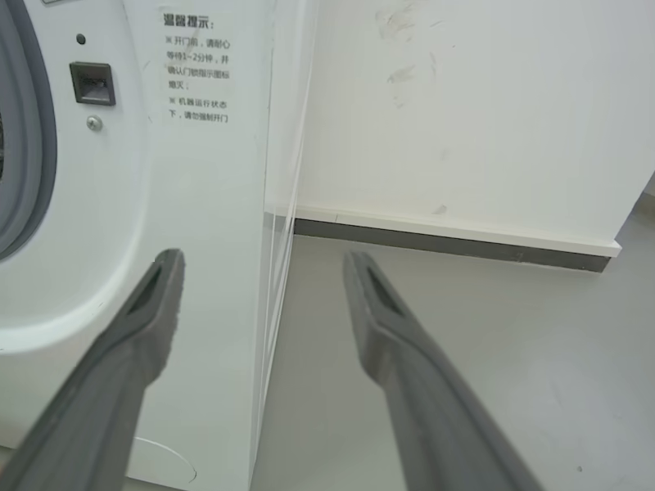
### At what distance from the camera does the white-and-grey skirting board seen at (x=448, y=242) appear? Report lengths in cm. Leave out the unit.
94.3

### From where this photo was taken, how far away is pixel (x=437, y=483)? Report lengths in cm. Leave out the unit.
6.5

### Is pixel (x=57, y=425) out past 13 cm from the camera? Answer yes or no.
no

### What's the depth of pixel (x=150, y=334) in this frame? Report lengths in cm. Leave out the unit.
7.9

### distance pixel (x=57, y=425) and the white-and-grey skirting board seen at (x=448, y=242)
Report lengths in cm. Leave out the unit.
93.6

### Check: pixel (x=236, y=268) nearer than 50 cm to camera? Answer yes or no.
yes

